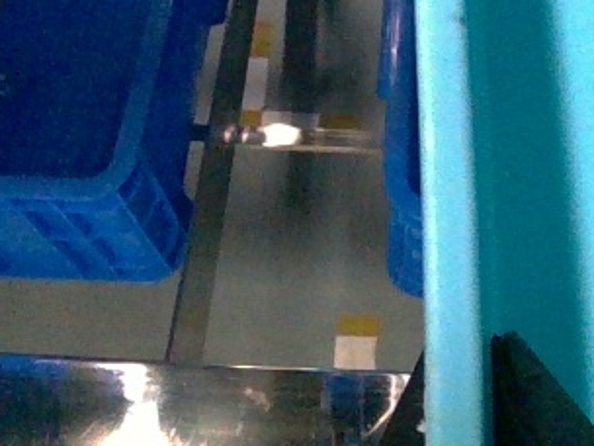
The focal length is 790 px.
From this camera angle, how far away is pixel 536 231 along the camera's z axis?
148mm

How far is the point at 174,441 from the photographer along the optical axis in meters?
0.192

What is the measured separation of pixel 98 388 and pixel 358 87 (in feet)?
2.481

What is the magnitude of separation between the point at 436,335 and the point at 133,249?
1.695ft

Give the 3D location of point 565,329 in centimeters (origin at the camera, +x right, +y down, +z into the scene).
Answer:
(5.0, 2.0, 14.4)

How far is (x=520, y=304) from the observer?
0.145 metres

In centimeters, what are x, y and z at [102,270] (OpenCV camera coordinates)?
(-14.1, 3.4, 61.1)

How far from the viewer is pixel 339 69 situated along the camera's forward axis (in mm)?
926

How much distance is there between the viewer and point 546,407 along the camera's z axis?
0.081m

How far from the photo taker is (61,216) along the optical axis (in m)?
0.530

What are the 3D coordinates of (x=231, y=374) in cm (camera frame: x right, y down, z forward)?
(-1.5, 3.6, 19.4)

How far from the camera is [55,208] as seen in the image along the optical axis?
0.511 metres

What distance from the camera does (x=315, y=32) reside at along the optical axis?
942 mm

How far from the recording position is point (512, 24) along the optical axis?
15.9cm

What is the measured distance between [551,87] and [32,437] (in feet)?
0.468
